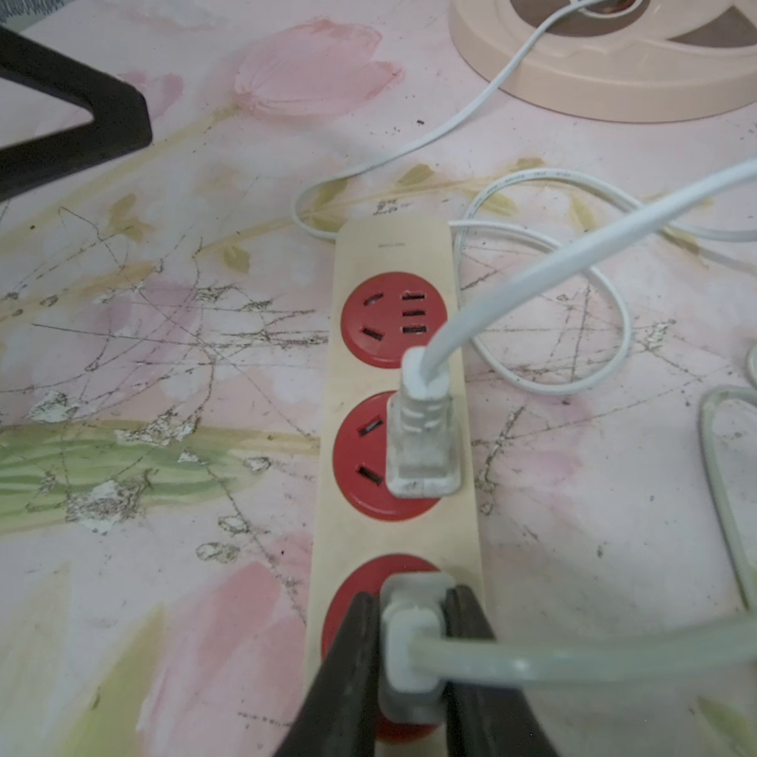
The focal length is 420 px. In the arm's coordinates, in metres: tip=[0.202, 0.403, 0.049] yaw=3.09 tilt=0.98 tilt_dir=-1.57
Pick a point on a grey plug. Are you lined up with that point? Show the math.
Grey plug: pixel (412, 661)
Spot straight below the gripper: (408, 611)
Error right in the picture ≈ 0.002 m
Error up in the picture ≈ -0.008 m
Picture right, in the arm's axes = (cos(yaw), sin(yaw)) = (cos(3.09), sin(3.09)) = (-0.999, 0.052)
Picture up, in the arm's axes = (-sin(yaw), cos(yaw)) = (-0.052, -0.999)
Move = error right × picture right + error up × picture up = 0.002 × (-0.999, 0.052) + (-0.008) × (-0.052, -0.999) = (-0.002, 0.008) m
New position = tip + move = (0.202, 0.403) + (-0.002, 0.008) = (0.200, 0.411) m
Distance to move = √((-0.002)² + 0.008²) = 0.008 m
Lined up (within 0.02 m)? 0.008 < 0.02, so yes
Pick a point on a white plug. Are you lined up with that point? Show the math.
White plug: pixel (422, 433)
Spot straight below the gripper: (408, 611)
Error right in the picture ≈ 0.004 m
Error up in the picture ≈ 0.032 m
Picture right, in the arm's axes = (cos(yaw), sin(yaw)) = (cos(3.09), sin(3.09)) = (-0.999, 0.052)
Picture up, in the arm's axes = (-sin(yaw), cos(yaw)) = (-0.052, -0.999)
Move = error right × picture right + error up × picture up = 0.004 × (-0.999, 0.052) + 0.032 × (-0.052, -0.999) = (-0.006, -0.032) m
New position = tip + move = (0.202, 0.403) + (-0.006, -0.032) = (0.196, 0.371) m
Distance to move = √((-0.006)² + (-0.032)²) = 0.033 m
Lined up (within 0.02 m)? 0.033 ≥ 0.02, so no
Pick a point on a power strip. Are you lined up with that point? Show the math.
Power strip: pixel (393, 253)
Spot straight below the gripper: (408, 611)
Error right in the picture ≈ -0.008 m
Error up in the picture ≈ 0.113 m
Picture right, in the arm's axes = (cos(yaw), sin(yaw)) = (cos(3.09), sin(3.09)) = (-0.999, 0.052)
Picture up, in the arm's axes = (-sin(yaw), cos(yaw)) = (-0.052, -0.999)
Move = error right × picture right + error up × picture up = -0.008 × (-0.999, 0.052) + 0.113 × (-0.052, -0.999) = (0.002, -0.113) m
New position = tip + move = (0.202, 0.403) + (0.002, -0.113) = (0.204, 0.290) m
Distance to move = √(0.002² + (-0.113)²) = 0.113 m
Lined up (within 0.02 m)? 0.113 ≥ 0.02, so no
